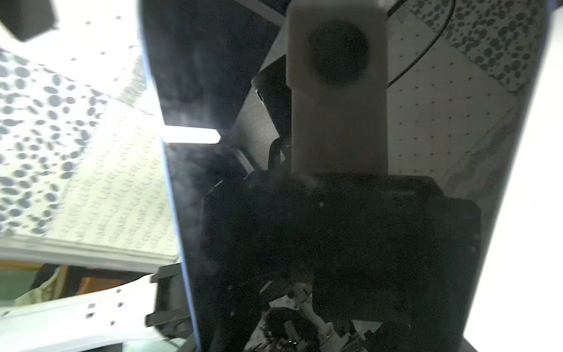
How far is the point at (155,247) from me, looking through this camera? No need to be exact. Answer in a sentence.
=> From where the picture was taken, the point at (155,247) is about 74 cm away.
Which is nearest the camera out of the point at (91,112) and the point at (526,275)? Answer in a sentence.
=> Of the point at (91,112) and the point at (526,275), the lower depth value goes to the point at (526,275).
Give me the direct distance from the point at (492,318) to the point at (91,112). No need to be exact. Answer in a sentence.
=> The estimated distance from the point at (91,112) to the point at (492,318) is 62 cm.
Of the point at (492,318) and the point at (132,213), which is a longer way from the camera? Answer in a sentence.
=> Ranking the point at (492,318) and the point at (132,213) by depth, the farther comes out as the point at (132,213).
Checking: how far is the point at (185,216) from my camera right now? No need to be exact. Answer in a sentence.
=> Seen from the camera, the point at (185,216) lies at a depth of 7 cm.
